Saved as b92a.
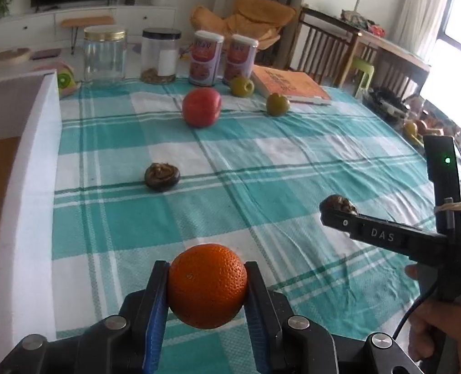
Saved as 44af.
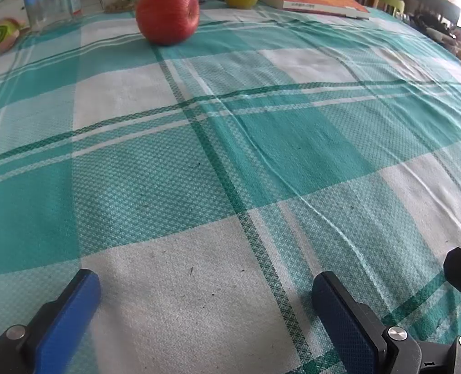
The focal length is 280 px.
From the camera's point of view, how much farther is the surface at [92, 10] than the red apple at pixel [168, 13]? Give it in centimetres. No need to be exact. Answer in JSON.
{"result_cm": 13}

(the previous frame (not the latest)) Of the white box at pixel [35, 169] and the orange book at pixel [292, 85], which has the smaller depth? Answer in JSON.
{"result": "white box"}

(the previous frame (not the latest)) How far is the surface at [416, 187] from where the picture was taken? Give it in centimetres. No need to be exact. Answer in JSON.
{"result_cm": 52}

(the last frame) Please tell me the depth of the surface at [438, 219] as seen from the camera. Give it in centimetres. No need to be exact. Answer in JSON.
{"result_cm": 14}

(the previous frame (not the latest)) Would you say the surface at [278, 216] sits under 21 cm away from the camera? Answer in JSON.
{"result": false}

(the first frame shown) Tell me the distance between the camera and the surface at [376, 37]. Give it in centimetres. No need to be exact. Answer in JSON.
{"result_cm": 178}

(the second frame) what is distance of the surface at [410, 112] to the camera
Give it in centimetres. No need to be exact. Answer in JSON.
{"result_cm": 22}

